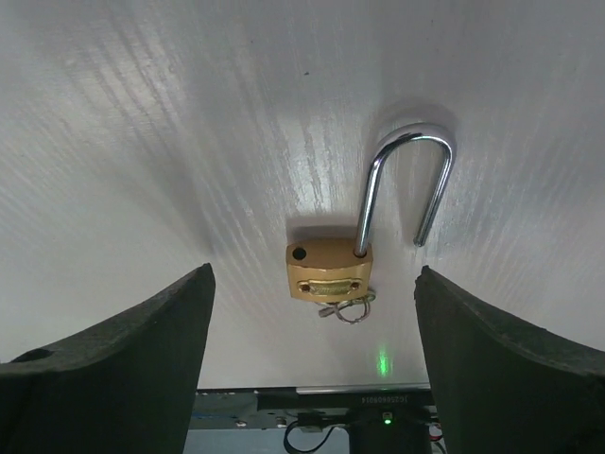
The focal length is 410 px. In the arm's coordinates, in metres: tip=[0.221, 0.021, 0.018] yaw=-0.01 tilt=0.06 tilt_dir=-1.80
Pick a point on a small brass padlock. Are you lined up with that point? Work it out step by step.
Small brass padlock: pixel (328, 262)
Where the gripper would land: (314, 273)
Offset right in the image: about 0.005 m
Offset up in the image: about 0.005 m
Image right, in the arm's axes = (cos(yaw), sin(yaw)) = (cos(-0.01), sin(-0.01)) = (1.000, -0.010)
Image up, in the arm's axes = (-sin(yaw), cos(yaw)) = (0.010, 1.000)
Move = offset right * image right + offset up * image up = 0.005 * (1.000, -0.010) + 0.005 * (0.010, 1.000) = (0.005, 0.005) m
Target = tip + move = (0.221, 0.021) + (0.005, 0.005) = (0.226, 0.026) m
Length of the move = sqrt(0.005^2 + 0.005^2) = 0.007 m
Lined up (within 0.02 m)? 0.007 < 0.02, so yes
